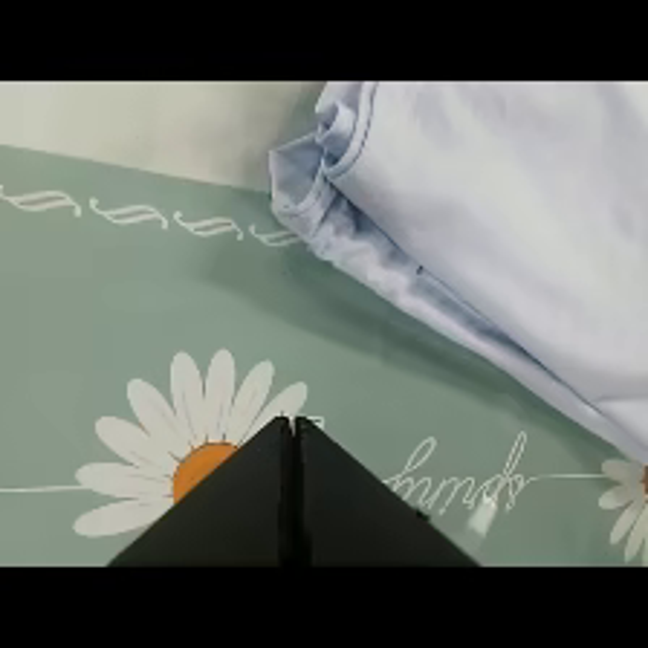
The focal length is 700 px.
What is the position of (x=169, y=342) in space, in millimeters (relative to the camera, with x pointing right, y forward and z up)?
(-56, 295, -3)

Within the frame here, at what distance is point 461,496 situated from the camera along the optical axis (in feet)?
1.226

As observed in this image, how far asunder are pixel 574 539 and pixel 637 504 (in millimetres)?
57

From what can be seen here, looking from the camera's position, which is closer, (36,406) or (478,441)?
(36,406)

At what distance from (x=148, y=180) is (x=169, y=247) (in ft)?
0.092

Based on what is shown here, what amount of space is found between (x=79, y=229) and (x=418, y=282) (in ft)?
0.495

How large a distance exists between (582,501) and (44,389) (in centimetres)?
31.6

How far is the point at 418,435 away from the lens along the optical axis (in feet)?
1.173

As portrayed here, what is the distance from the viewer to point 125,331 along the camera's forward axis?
0.286m

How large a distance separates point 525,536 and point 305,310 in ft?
0.636

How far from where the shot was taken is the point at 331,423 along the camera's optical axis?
1.095ft

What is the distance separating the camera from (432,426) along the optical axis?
36.1 cm

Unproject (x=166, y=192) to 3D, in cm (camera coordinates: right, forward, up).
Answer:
(-5.6, 28.8, 5.9)

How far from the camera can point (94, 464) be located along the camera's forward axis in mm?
285

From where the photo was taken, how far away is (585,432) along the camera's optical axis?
0.414 metres

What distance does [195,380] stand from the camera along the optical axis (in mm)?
301

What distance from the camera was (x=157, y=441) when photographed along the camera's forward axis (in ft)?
0.971

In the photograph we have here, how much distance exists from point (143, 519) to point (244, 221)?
136 millimetres

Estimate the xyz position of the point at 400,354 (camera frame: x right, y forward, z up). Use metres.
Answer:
(0.049, 0.349, -0.010)
